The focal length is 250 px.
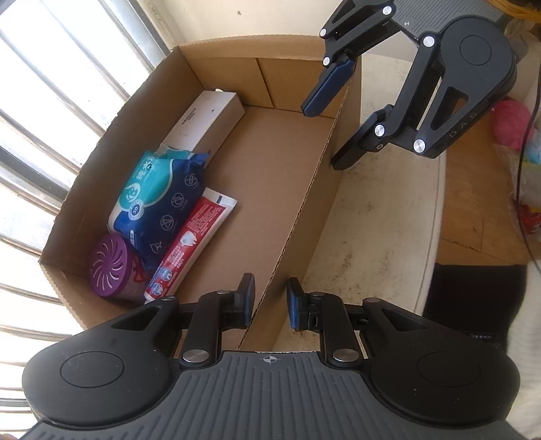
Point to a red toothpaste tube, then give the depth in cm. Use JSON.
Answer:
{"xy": [189, 246], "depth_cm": 23.6}

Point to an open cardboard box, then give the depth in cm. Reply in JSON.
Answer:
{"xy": [112, 162], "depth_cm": 22.7}

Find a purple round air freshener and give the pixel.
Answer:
[108, 267]

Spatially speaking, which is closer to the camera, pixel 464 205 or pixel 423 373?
pixel 423 373

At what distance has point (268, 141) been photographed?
0.877 ft

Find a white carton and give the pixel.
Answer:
(206, 118)

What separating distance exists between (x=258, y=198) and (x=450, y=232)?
3.095 feet

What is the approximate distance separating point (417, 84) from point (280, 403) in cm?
15.6

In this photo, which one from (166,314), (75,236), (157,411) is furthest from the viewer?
(75,236)

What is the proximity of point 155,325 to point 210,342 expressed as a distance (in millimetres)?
20

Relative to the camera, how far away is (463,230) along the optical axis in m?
0.787

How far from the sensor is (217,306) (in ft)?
0.298

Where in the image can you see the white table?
[382,220]

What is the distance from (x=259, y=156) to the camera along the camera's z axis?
264 mm

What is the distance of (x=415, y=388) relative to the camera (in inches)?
1.70

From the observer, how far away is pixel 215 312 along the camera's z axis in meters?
0.085

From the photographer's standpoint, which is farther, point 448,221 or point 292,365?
point 448,221

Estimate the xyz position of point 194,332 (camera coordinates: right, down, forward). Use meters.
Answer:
(-0.022, 0.033, 0.072)

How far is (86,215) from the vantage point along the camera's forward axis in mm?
220

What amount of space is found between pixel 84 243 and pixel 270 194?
215mm

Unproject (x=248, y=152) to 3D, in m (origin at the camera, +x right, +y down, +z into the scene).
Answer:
(-0.018, -0.085, 0.270)

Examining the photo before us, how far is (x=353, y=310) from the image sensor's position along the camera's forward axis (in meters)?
0.092
